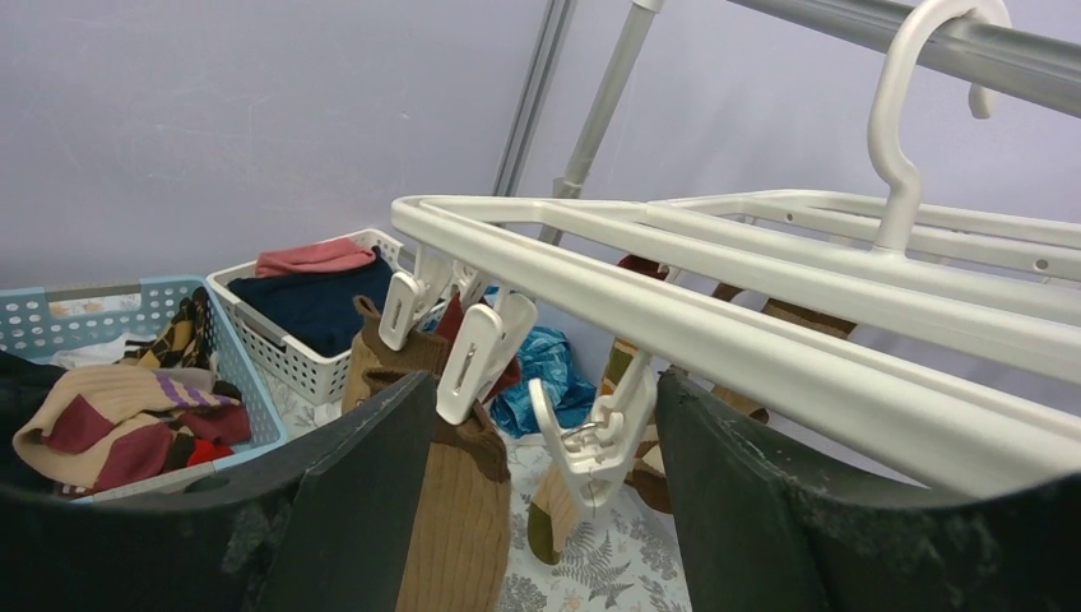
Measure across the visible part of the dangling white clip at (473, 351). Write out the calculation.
Physical size ≈ 2.0 cm
Opposite edges: (456, 340), (503, 369)
Apparent size = sqrt((503 - 456)^2 + (369 - 340)^2) = 55 px
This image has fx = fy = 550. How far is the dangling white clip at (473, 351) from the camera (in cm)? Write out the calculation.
Distance = focal length * physical size / apparent size = 550 * 2.0 / 55 = 20.0 cm
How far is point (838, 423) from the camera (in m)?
0.098
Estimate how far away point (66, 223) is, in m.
0.676
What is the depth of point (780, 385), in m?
0.106
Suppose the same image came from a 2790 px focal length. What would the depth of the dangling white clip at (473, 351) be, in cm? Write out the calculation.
Distance = focal length * physical size / apparent size = 2790 * 2.0 / 55 = 101.5 cm
